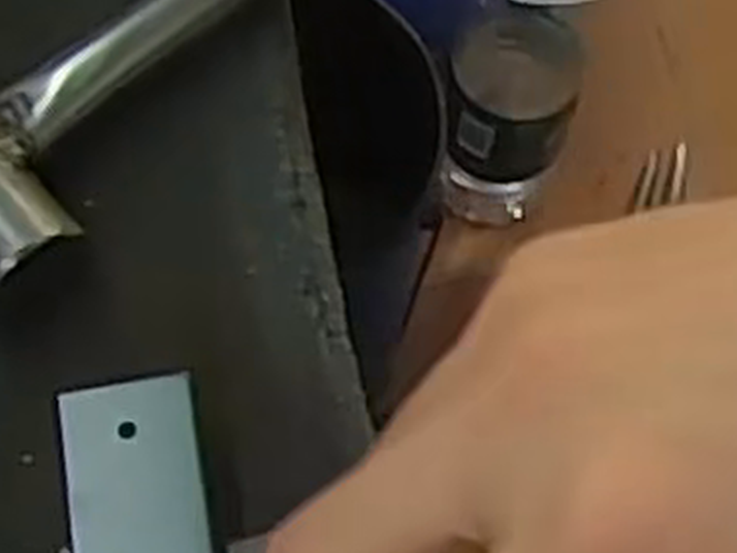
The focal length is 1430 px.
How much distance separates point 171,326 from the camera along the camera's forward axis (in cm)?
33.9

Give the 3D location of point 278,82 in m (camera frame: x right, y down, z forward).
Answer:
(-0.023, -0.050, 0.367)

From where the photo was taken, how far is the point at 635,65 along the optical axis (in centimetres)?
120.8

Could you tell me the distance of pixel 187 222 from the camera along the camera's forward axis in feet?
1.138

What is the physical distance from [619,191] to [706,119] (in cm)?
9.9

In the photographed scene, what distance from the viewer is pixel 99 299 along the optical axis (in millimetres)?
340

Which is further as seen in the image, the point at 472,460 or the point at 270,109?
the point at 270,109

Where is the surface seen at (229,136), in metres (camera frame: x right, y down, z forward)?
(-0.034, -0.035, 0.356)

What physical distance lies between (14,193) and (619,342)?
0.159 m

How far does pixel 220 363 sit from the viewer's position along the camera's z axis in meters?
0.335

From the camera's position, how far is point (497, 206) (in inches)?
45.87

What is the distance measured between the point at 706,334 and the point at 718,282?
1.3 cm

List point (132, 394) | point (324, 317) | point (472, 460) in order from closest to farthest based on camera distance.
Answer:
point (472, 460) < point (132, 394) < point (324, 317)

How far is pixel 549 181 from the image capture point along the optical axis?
46.68 inches

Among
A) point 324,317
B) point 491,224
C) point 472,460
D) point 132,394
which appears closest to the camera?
point 472,460

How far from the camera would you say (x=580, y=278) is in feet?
0.802

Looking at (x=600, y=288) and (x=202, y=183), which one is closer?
(x=600, y=288)

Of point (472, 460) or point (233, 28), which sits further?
point (233, 28)

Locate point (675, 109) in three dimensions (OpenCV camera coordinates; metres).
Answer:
(0.262, -0.142, 1.208)

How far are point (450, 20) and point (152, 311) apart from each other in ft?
2.480

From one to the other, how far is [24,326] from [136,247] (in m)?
0.032

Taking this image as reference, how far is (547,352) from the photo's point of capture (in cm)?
23.2

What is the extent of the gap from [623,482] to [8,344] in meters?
0.174
